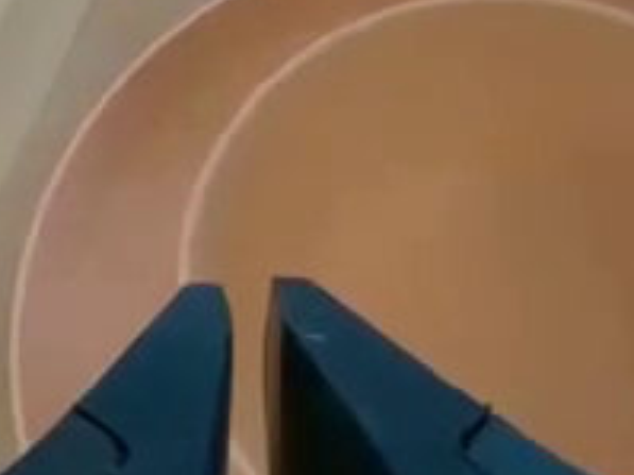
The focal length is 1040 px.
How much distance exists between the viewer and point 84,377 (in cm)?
30.8

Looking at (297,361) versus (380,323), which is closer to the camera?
(297,361)

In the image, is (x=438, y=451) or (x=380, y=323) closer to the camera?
(x=438, y=451)

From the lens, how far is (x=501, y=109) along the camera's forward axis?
0.297 meters

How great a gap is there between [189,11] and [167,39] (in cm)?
4.2

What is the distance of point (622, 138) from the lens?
0.293 meters

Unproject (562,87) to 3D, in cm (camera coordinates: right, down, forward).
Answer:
(6.4, -4.0, 28.7)

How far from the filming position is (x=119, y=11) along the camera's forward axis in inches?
14.56

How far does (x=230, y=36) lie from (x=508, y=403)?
0.473ft

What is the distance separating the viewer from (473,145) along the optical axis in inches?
12.15

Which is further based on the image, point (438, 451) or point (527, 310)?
point (527, 310)

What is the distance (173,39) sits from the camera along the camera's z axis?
0.331 m

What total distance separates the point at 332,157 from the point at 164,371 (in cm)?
21.3

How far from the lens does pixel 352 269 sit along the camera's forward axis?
0.314 meters

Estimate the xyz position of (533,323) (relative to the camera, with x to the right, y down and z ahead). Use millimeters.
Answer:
(59, 24, 310)

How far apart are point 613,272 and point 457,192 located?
0.048 metres

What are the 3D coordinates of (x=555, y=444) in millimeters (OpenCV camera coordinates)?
(62, 55, 297)

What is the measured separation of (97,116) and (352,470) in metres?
0.259

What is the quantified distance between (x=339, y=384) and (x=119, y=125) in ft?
0.839

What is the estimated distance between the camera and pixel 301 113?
27.4cm

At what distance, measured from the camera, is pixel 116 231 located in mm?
326
